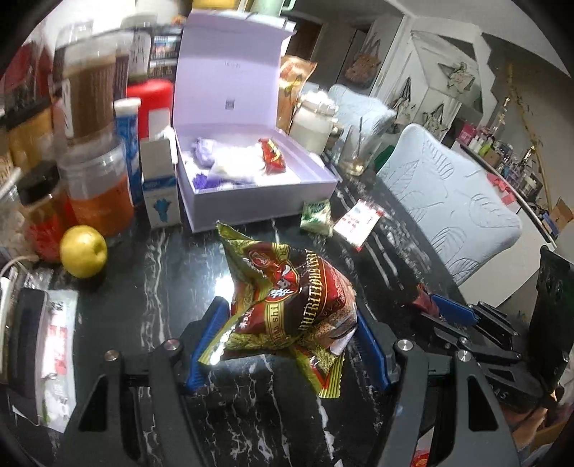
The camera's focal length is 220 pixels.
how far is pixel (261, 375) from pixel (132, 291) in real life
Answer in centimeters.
15 centimeters
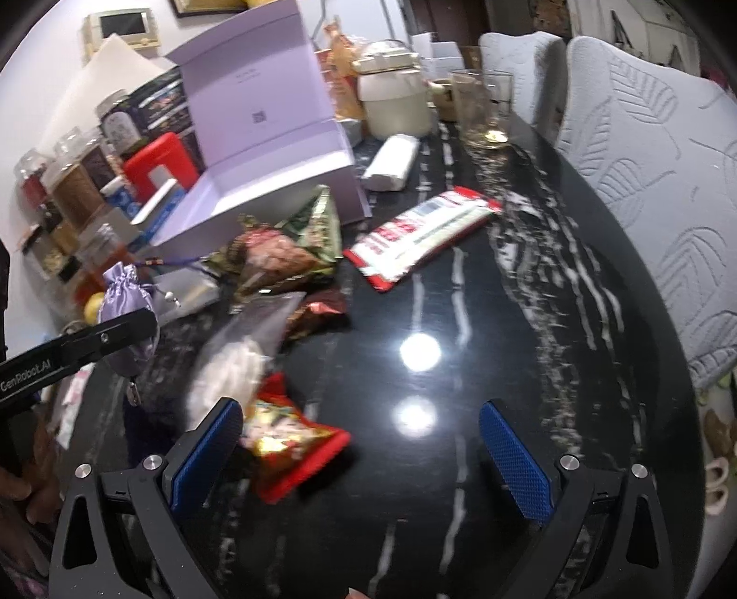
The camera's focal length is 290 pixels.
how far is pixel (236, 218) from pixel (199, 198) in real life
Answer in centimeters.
17 centimeters
